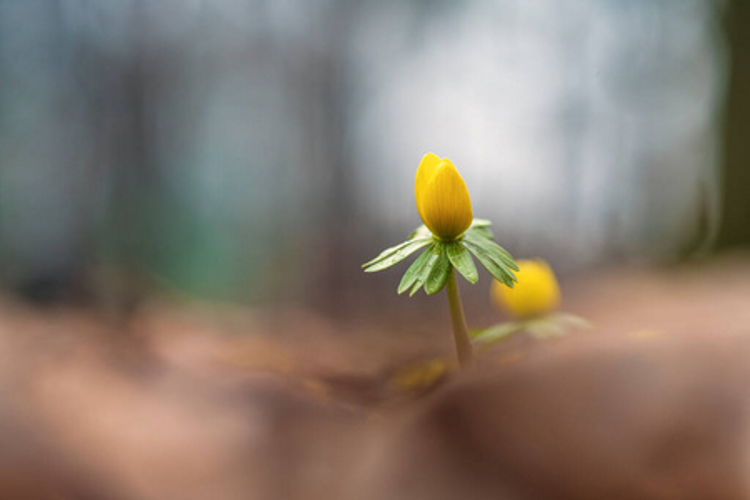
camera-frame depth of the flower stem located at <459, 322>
15.5 cm

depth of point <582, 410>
8.8 cm

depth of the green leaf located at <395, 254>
17.5 cm

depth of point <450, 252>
16.8 cm

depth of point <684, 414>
8.7 cm

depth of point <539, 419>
8.9 cm

